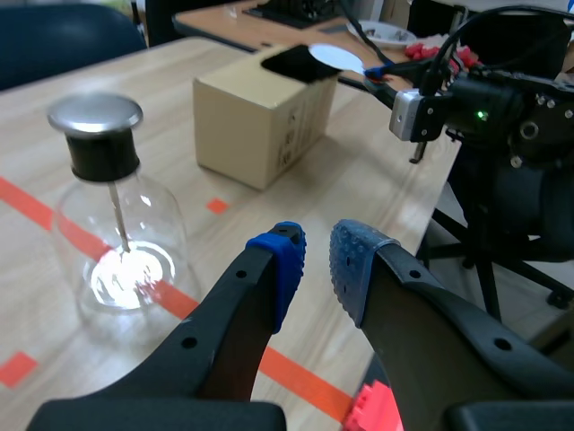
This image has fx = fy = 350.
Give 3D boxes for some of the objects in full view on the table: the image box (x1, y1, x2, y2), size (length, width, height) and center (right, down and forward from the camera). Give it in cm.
glass jar: [48, 93, 193, 312], [8.3, 4.9, 15.5], [-11.8, 0.4, 24.6] cm

